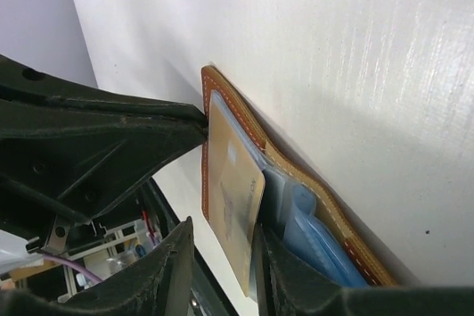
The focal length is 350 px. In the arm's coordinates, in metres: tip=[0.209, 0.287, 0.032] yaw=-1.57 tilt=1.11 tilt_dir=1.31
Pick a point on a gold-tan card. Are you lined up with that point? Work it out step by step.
Gold-tan card: pixel (236, 180)
Going straight down, the gripper lands at: (238, 223)
Error right in the picture: about -0.005 m
Error up in the picture: about 0.019 m
Picture right, in the arm's axes = (cos(yaw), sin(yaw)) = (cos(-1.57), sin(-1.57)) = (0.001, -1.000)
Picture up, in the arm's axes = (-sin(yaw), cos(yaw)) = (1.000, 0.001)
Move = error right * picture right + error up * picture up = -0.005 * (0.001, -1.000) + 0.019 * (1.000, 0.001) = (0.019, 0.005) m
Goal = tip + move = (0.209, 0.287) + (0.019, 0.005) = (0.228, 0.292) m
Length of the move = sqrt(0.019^2 + 0.005^2) = 0.01965 m
Lined up (within 0.02 m)? 0.01965 < 0.02, so yes
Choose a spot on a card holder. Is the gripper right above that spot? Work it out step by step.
Card holder: pixel (376, 275)
Going straight down, the gripper lands at: (238, 223)
Error right in the picture: about 0.063 m
Error up in the picture: about 0.031 m (measured in the arm's xy plane; from this camera angle, the point appears below the landing spot)
Picture right, in the arm's axes = (cos(yaw), sin(yaw)) = (cos(-1.57), sin(-1.57)) = (0.001, -1.000)
Picture up, in the arm's axes = (-sin(yaw), cos(yaw)) = (1.000, 0.001)
Move = error right * picture right + error up * picture up = 0.063 * (0.001, -1.000) + 0.031 * (1.000, 0.001) = (0.031, -0.063) m
Goal = tip + move = (0.209, 0.287) + (0.031, -0.063) = (0.240, 0.224) m
Length of the move = sqrt(0.031^2 + (-0.063)^2) = 0.070 m
Lined up (within 0.02 m)? 0.070 >= 0.02, so no
